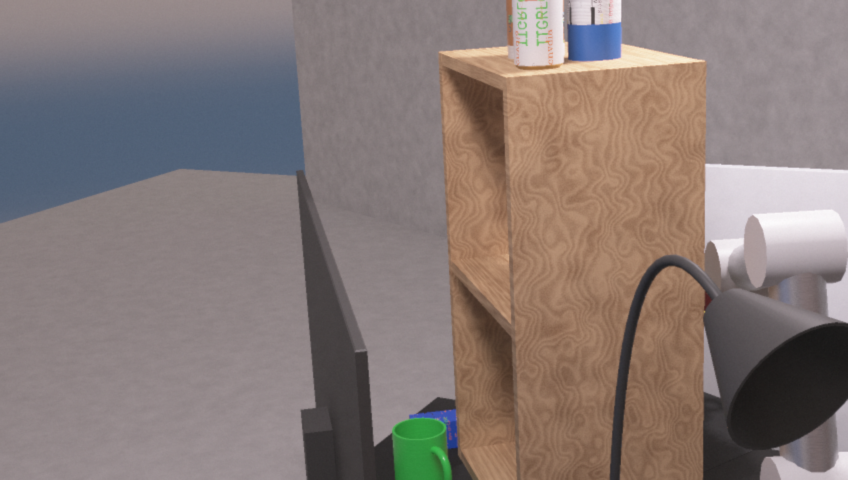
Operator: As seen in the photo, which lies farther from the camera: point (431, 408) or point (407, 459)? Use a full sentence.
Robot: From the camera's viewpoint, the farther of point (431, 408) and point (407, 459) is point (431, 408).
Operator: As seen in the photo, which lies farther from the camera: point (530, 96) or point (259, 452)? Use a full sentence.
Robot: From the camera's viewpoint, the farther of point (530, 96) and point (259, 452) is point (259, 452).
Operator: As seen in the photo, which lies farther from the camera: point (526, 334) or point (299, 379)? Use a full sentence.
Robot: From the camera's viewpoint, the farther of point (526, 334) and point (299, 379) is point (299, 379).
